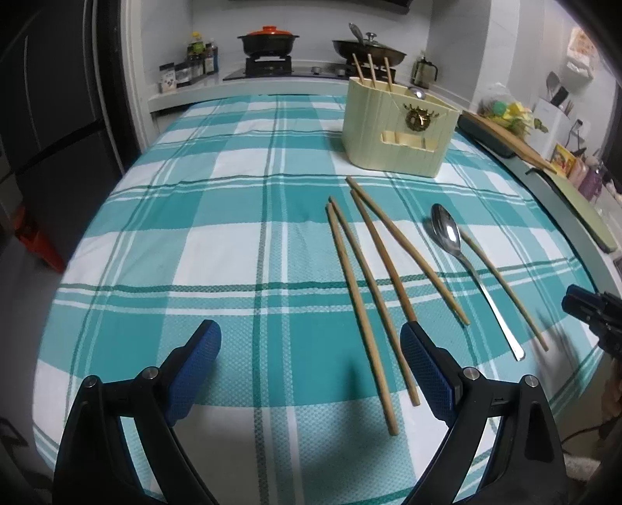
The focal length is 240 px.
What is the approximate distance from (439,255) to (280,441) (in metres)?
0.226

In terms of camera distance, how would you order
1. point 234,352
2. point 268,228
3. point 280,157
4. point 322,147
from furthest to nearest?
point 322,147, point 280,157, point 268,228, point 234,352

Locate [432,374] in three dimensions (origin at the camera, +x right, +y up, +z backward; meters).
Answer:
(0.047, -0.044, -0.074)

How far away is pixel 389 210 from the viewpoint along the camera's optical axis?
0.267 metres

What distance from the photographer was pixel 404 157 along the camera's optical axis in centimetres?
31.4

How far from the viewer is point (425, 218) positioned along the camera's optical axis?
0.880 feet

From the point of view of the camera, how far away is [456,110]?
26.2cm

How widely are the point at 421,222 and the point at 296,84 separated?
60.7cm

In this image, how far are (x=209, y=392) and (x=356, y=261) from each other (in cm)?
16.3

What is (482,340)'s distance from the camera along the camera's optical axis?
6.48 inches

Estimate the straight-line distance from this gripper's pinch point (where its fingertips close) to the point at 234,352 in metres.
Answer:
0.065

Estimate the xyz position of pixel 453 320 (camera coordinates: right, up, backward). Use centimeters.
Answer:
(12.6, -5.6, -17.8)

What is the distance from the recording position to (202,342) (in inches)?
3.59

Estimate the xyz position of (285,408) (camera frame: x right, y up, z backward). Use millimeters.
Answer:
(-15, -97, -131)

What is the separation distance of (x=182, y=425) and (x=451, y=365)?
6.28 inches

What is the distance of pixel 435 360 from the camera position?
7.6 centimetres

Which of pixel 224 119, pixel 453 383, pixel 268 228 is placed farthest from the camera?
pixel 224 119

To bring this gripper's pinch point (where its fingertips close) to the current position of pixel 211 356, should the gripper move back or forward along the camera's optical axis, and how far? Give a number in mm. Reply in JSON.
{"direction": "back", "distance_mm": 32}

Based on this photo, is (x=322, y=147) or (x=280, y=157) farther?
(x=322, y=147)

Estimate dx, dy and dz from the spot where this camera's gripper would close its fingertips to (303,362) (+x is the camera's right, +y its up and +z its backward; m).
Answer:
(-0.004, -0.037, -0.023)

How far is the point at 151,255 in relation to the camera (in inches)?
8.00

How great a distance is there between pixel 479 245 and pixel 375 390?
0.738ft

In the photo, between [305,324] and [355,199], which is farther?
[355,199]

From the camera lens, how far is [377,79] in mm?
756

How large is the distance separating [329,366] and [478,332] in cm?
14.0

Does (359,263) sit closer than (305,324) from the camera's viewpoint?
No

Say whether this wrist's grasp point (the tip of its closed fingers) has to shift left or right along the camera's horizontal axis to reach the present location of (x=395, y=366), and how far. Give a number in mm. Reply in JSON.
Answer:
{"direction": "right", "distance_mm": 63}
